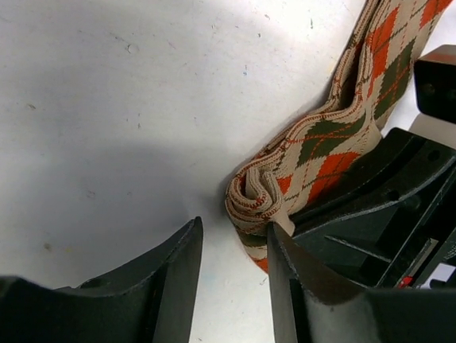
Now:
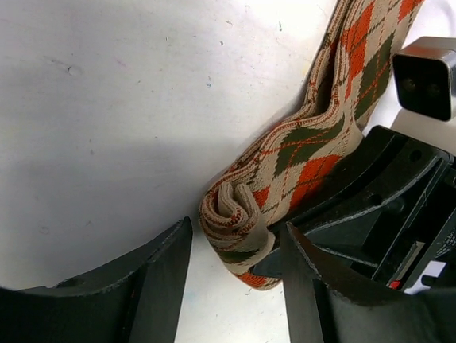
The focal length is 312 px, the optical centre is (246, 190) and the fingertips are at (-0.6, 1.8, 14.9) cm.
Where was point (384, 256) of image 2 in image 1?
[398, 252]
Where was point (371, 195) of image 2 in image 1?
[389, 191]
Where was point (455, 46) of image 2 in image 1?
out of view
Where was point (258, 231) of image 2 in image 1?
[280, 218]
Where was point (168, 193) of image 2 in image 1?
[202, 172]
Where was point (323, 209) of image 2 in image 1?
[341, 203]
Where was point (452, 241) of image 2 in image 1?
out of view
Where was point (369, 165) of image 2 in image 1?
[387, 164]
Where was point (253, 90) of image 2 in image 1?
[283, 82]
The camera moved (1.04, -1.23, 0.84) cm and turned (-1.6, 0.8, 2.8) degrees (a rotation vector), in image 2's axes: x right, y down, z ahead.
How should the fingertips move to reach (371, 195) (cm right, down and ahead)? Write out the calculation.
Match in image 1: (389, 191)
Lens distortion: small
Without the rotation = (389, 191) rotated by (1.6, -0.8, -2.8) degrees = (384, 175)
Shift in y = 175 - 195 = -20 px
Pixels from centre = 175 - 190 = -15 px
Depth = (focal length · move down - pixels from centre · move ahead) / shift = (312 · (-1.23) - (-15) · 0.84) / (-20) = (-383.76 - (-12.6)) / (-20) = -371.16 / (-20) = 18.6 cm
Right of the camera = (x - centre x) · depth / focal length = (371 - 246) · 18.6 / 312 = 7.5 cm
Down from the camera = (y - centre y) · depth / focal length = (195 - 190) · 18.6 / 312 = 0.3 cm
Offset = (right, down, depth) - fingertips = (7.5, 0.3, 18.6) - (-0.6, 1.8, 14.9) = (8.1, -1.5, 3.7) cm
Between the fingers? no
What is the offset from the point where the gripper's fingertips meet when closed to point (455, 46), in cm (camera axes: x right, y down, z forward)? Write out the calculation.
Match in image 1: out of view, so can't triangulate
Depth by eye ≈ 17.4 cm
Right of the camera ≈ 11.8 cm
Down from the camera ≈ -8.1 cm
Offset = (right, down, depth) - fingertips = (11.8, -8.1, 17.4) - (-0.6, 1.8, 14.9) = (12.4, -9.9, 2.5) cm
Between the fingers? no
